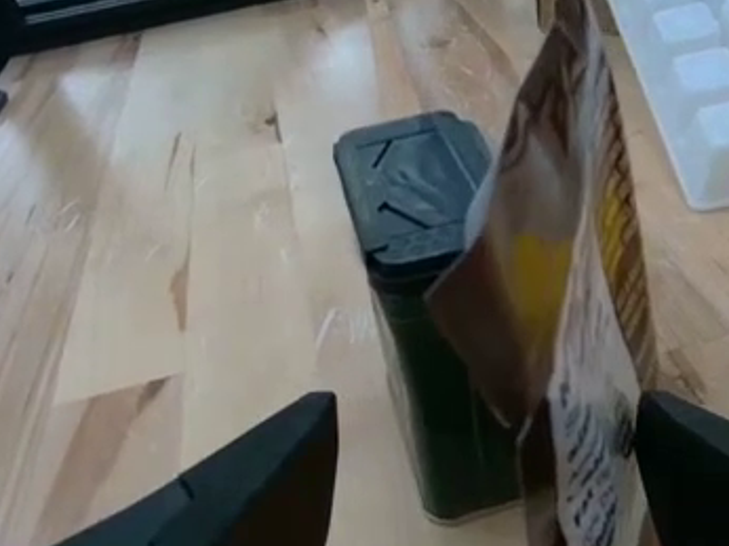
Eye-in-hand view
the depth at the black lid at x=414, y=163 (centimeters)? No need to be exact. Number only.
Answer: 14
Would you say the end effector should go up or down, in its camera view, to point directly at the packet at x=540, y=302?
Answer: up
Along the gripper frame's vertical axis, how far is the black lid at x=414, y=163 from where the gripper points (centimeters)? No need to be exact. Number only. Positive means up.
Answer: 3
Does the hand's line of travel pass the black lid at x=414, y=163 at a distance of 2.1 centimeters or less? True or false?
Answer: False.
